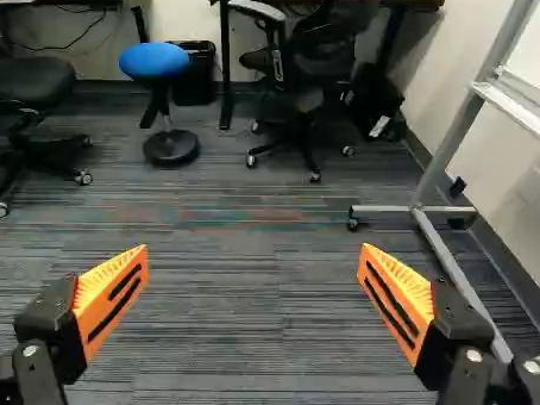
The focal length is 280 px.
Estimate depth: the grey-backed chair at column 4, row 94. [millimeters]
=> 975 millimeters
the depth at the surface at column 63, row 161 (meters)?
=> 1.53 meters
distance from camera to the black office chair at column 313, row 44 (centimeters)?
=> 116 centimeters
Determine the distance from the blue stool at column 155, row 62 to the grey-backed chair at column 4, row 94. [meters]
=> 0.59 meters
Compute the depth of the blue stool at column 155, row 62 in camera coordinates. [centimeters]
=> 118 centimeters
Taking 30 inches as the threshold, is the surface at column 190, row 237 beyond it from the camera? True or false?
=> true
